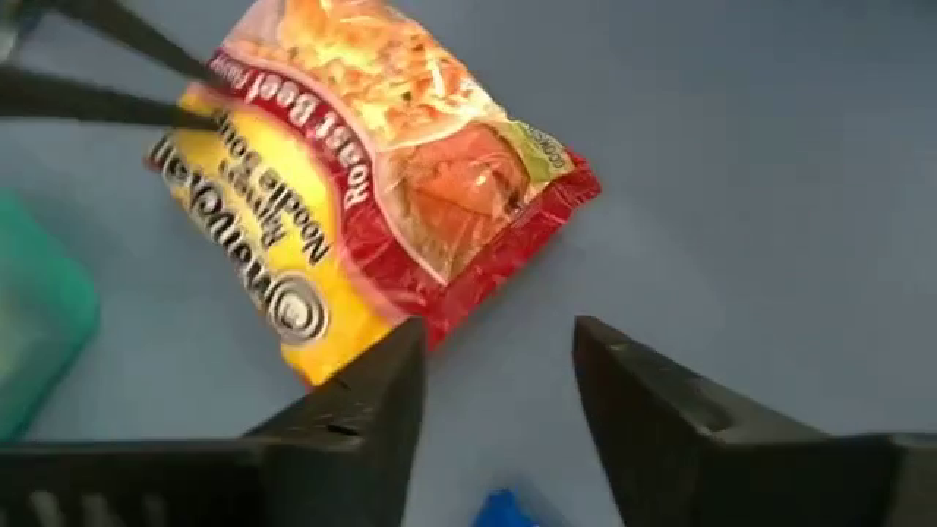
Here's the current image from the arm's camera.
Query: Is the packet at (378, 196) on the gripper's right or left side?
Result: left
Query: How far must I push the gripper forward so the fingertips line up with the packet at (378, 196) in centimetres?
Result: 4.0
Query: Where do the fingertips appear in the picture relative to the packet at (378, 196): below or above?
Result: below
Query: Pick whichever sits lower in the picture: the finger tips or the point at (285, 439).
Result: the point at (285, 439)
